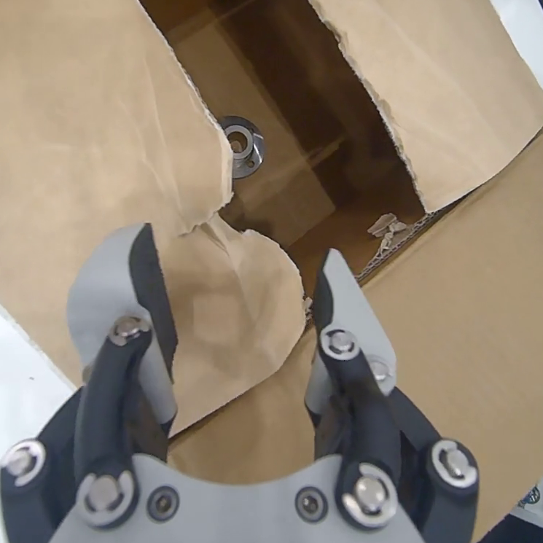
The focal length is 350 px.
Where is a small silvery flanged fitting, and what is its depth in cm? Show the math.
Position in the image: (244, 143)
Endpoints: (237, 116), (252, 174)
Size in pixels = √((252 − 237)² + (174 − 116)²) = 60 px
Real size ≈ 5.2 cm
Depth = focal length × real size ÷ size in pixels = 350 × 5.2 ÷ 60 = 30.3 cm
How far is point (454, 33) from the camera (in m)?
0.171
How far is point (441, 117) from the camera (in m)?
0.165
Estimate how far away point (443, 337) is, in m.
0.167
